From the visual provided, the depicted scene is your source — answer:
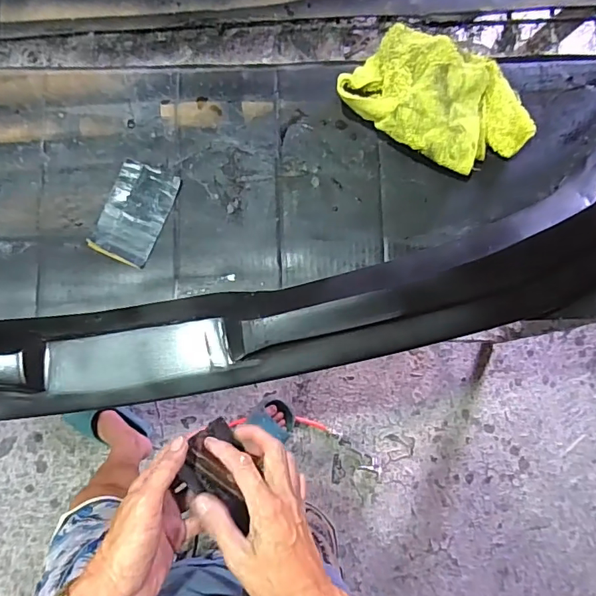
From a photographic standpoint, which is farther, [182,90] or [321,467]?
[321,467]

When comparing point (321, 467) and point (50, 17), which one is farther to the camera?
point (321, 467)

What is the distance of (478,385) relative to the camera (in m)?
1.366

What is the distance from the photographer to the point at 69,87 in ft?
1.904

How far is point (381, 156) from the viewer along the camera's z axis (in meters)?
0.575

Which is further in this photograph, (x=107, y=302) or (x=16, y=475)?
(x=16, y=475)

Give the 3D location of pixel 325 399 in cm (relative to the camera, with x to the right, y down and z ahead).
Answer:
(7.5, 27.7, 131.6)

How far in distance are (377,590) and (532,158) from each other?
1.176 meters

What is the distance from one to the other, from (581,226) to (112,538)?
1.785 ft

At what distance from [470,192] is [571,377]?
3.550ft

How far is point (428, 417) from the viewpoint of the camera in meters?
1.342

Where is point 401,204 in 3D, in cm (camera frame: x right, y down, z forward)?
(12.3, -11.1, 56.8)

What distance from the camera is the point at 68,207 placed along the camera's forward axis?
56.0 centimetres

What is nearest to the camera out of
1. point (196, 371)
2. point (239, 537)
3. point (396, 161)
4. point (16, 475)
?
point (239, 537)

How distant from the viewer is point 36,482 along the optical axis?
4.063 feet

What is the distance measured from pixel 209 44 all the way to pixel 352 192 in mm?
261

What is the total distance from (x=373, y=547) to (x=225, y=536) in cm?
104.6

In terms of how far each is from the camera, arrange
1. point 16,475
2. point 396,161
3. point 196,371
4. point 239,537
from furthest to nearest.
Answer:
point 16,475, point 396,161, point 196,371, point 239,537

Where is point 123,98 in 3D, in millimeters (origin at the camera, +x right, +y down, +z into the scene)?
(-211, -240, 580)

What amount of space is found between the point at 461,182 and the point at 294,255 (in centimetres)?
21.6

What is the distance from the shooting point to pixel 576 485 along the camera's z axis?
1.377 m

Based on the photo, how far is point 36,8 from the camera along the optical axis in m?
0.590

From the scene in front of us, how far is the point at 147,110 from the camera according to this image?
580mm
